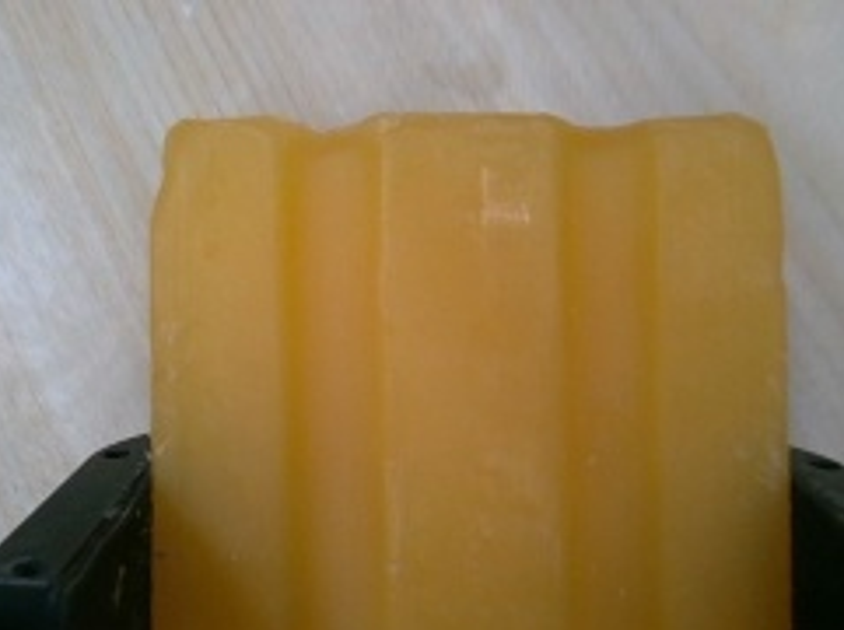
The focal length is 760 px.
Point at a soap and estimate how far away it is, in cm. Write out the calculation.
Position in the image: (474, 474)
Edges: (155, 477), (786, 477)
Size in the image = 786 − 155 = 631 px
True size ≈ 6.5 cm
Distance from the camera = focal length × true size / size in the image = 760 × 6.5 / 631 = 7.8 cm
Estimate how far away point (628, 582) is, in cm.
7.8
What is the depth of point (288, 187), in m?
0.078
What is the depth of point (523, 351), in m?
0.076
